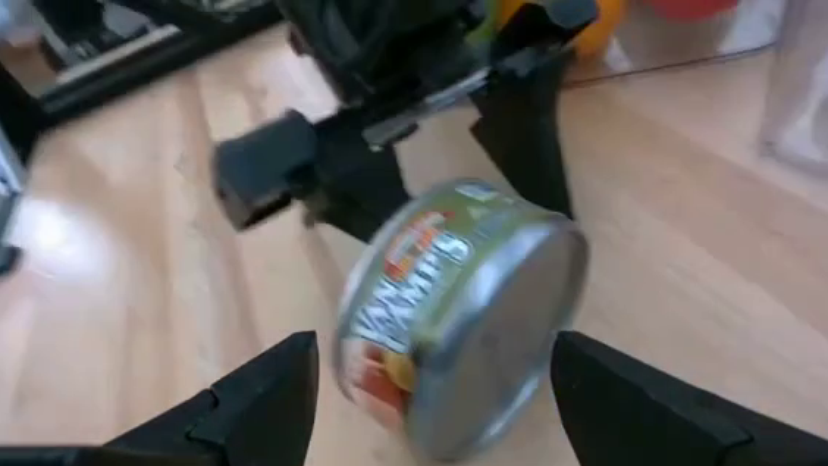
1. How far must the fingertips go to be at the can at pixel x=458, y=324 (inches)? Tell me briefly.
roughly 0.4 in
